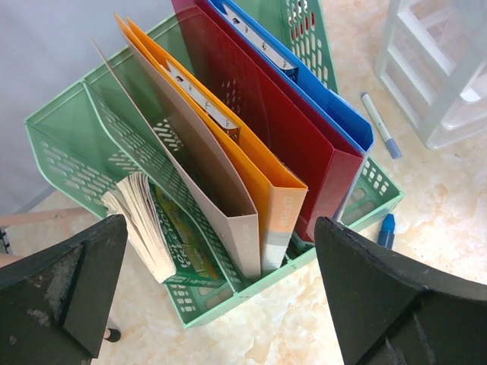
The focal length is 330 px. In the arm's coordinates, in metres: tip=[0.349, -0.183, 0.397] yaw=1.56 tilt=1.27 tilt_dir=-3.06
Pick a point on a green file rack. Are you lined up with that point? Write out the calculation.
Green file rack: at (64, 128)
Going straight down, the gripper lands at: (294, 287)
Error right in the picture ≈ -0.236 m
Error up in the picture ≈ 0.170 m
Picture right, in the arm's axes = (cos(yaw), sin(yaw)) = (cos(1.56), sin(1.56)) = (0.011, 1.000)
Picture up, in the arm's axes = (-sin(yaw), cos(yaw)) = (-1.000, 0.011)
Move = error right × picture right + error up × picture up = -0.236 × (0.011, 1.000) + 0.170 × (-1.000, 0.011) = (-0.173, -0.234) m
New position = tip + move = (0.349, -0.183) + (-0.173, -0.234) = (0.176, -0.417) m
Distance to move = √((-0.173)² + (-0.234)²) = 0.291 m
Lined up (within 0.02 m)? 0.291 ≥ 0.02, so no
